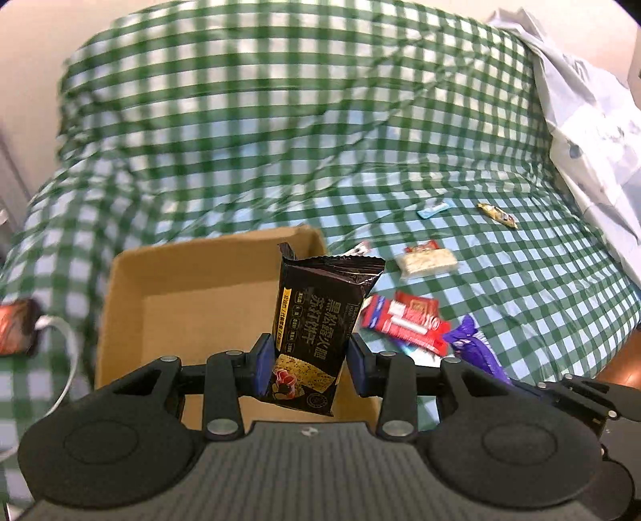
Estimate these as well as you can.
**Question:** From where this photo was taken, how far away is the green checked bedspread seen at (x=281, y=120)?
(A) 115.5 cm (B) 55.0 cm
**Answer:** B

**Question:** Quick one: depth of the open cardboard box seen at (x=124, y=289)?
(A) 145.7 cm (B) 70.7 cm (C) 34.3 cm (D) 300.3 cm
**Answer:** C

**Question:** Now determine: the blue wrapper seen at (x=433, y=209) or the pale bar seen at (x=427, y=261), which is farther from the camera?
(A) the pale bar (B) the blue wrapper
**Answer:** B

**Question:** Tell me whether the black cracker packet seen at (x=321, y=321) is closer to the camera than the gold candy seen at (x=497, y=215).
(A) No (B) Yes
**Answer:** B

